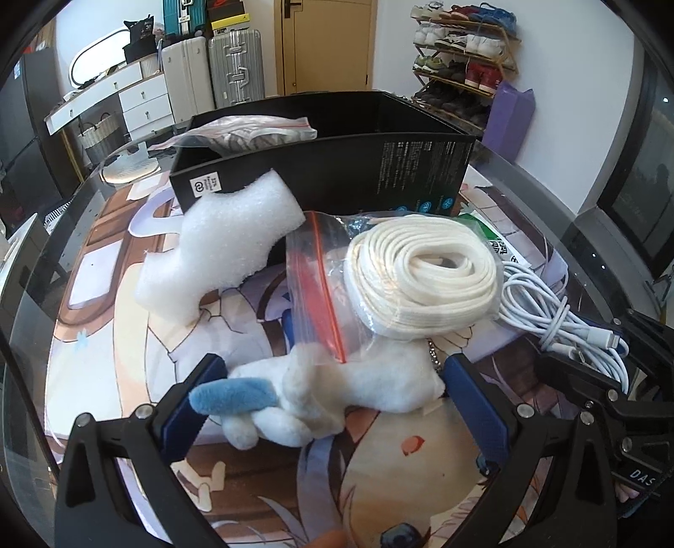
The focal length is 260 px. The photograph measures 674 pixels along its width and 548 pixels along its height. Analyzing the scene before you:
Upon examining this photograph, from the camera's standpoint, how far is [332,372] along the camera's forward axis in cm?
9.3

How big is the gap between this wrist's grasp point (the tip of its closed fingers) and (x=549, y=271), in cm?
18.8

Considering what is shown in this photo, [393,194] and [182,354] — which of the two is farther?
[393,194]

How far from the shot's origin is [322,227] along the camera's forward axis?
11.7cm

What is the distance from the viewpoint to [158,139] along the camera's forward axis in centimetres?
129.2

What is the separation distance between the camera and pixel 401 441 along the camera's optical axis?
96mm

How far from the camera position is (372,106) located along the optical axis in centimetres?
20.2

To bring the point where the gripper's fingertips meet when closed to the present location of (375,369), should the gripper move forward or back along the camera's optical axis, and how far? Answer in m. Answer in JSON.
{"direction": "back", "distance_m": 0.035}

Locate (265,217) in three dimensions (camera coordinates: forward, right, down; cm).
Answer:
(10.0, -2.8, -2.5)

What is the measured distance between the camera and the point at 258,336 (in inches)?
4.97

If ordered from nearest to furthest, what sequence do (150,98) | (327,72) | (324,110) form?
(324,110) → (150,98) → (327,72)

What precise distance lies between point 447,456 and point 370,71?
2839 mm

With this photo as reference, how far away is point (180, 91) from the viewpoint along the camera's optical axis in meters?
1.110

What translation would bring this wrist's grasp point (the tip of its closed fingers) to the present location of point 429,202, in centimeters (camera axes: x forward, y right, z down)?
(3.4, 6.4, -8.8)

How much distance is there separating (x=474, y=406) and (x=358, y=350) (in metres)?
0.050

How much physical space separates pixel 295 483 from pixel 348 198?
0.143 metres

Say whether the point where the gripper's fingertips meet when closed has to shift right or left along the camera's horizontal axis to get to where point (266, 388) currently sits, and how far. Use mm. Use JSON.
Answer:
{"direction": "left", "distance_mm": 25}

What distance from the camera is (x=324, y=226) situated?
0.385 ft

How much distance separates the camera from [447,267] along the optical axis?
0.112 m

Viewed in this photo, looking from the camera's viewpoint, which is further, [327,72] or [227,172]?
[327,72]

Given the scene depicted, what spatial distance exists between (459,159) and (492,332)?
11.1 centimetres

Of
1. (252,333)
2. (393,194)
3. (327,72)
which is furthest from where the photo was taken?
(327,72)

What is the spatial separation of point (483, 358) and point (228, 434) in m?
0.128

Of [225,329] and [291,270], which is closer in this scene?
[291,270]

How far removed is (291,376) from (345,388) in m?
0.028

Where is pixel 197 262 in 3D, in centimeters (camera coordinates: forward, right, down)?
(10.0, -5.9, -0.8)

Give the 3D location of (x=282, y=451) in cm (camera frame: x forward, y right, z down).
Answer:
(9.2, -2.3, 7.4)
